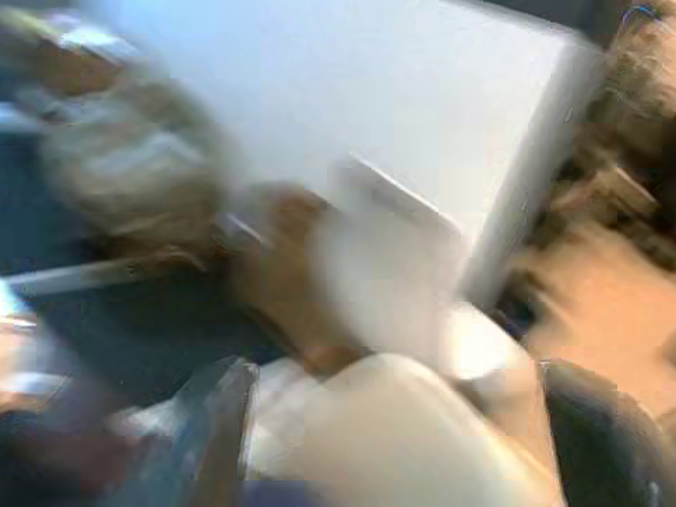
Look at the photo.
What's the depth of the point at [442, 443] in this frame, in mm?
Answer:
508
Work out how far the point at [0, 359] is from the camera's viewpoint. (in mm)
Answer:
466
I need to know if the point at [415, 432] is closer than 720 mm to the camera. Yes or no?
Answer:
yes
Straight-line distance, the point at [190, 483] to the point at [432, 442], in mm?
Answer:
475
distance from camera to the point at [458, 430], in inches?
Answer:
19.7
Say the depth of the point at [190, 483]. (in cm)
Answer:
7.4
